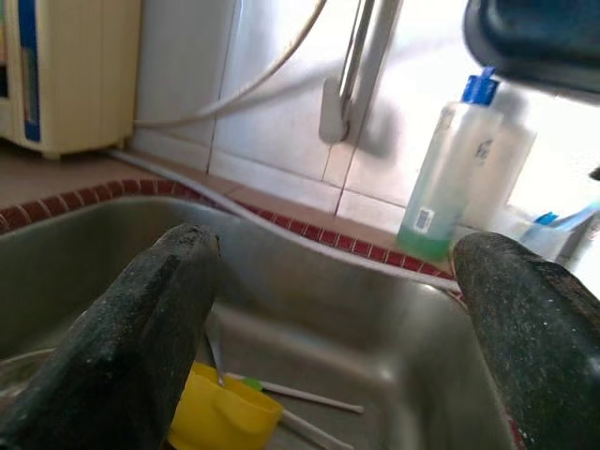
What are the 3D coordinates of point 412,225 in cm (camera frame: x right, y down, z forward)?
(13.3, 0.8, 42.7)

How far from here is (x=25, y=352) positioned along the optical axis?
1.095 feet

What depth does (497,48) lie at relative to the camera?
380 millimetres

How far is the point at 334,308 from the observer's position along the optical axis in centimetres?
43.5

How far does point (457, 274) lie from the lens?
0.340 ft

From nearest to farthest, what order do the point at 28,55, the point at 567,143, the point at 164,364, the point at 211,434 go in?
the point at 164,364 → the point at 211,434 → the point at 28,55 → the point at 567,143

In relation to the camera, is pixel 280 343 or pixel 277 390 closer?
pixel 277 390

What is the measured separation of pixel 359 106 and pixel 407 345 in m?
0.286

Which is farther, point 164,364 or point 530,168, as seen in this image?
point 530,168

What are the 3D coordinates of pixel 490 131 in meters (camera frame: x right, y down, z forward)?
(0.200, -0.089, 0.381)

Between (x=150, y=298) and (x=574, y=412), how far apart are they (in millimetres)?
73

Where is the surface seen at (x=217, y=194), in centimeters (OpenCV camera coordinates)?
(-9.5, -2.9, 45.0)

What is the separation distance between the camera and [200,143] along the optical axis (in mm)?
524

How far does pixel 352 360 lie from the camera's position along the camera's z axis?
0.439m

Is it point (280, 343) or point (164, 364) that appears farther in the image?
point (280, 343)

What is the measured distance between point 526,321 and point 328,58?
1.437 feet

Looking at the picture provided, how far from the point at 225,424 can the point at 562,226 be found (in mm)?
364

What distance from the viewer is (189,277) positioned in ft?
0.258

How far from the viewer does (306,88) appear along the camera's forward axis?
18.52 inches

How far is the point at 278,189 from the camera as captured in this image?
1.688 ft

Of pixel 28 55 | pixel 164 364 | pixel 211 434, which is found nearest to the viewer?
pixel 164 364

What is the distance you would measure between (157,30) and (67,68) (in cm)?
16.2

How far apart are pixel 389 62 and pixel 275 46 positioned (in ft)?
0.470
